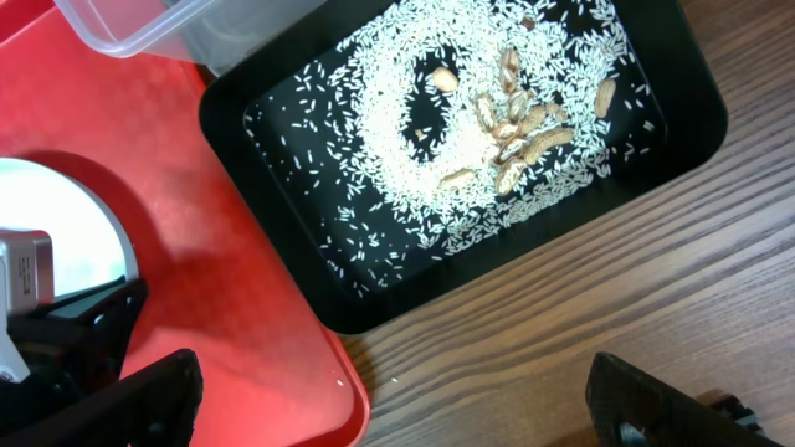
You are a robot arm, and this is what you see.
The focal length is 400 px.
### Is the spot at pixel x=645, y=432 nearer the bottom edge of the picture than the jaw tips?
Yes.

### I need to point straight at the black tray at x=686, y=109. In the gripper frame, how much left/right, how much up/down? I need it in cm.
The gripper should go 17.4 centimetres right and 3.4 centimetres up.

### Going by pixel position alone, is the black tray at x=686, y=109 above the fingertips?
Yes.

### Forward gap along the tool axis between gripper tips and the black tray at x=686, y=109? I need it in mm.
Roughly 175 millimetres ahead of the tips.

